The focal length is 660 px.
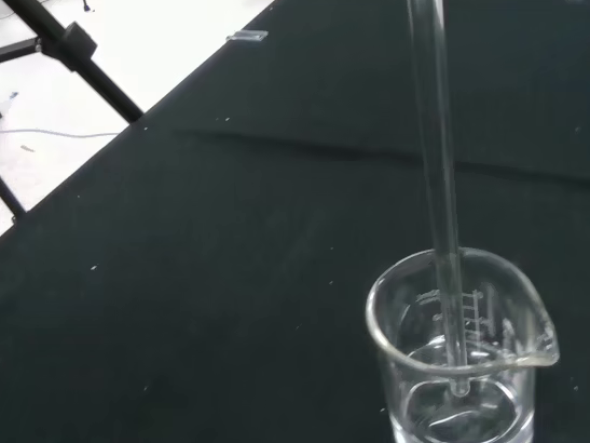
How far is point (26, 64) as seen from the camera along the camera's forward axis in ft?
9.283

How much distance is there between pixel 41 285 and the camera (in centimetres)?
48.3

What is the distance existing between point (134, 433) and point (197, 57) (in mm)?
2308

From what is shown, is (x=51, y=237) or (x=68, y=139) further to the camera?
(x=68, y=139)

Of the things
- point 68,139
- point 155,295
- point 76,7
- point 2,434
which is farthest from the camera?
point 76,7

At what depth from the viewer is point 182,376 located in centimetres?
39.4

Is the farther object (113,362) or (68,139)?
(68,139)

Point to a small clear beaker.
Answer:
(461, 368)

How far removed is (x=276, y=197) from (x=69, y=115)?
2073mm

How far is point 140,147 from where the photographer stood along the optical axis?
608mm

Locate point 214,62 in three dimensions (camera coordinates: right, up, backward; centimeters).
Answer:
(-8.8, 17.4, -72.1)

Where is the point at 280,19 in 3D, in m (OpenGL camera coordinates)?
(-0.016, 0.237, -0.773)

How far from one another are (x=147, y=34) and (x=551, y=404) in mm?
2753

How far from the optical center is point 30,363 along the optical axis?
0.426m

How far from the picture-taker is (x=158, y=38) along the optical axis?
2769 mm

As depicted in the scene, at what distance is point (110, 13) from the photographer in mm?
3106

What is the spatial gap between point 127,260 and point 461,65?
34.9 centimetres

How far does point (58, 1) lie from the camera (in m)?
3.421

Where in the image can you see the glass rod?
(437, 170)
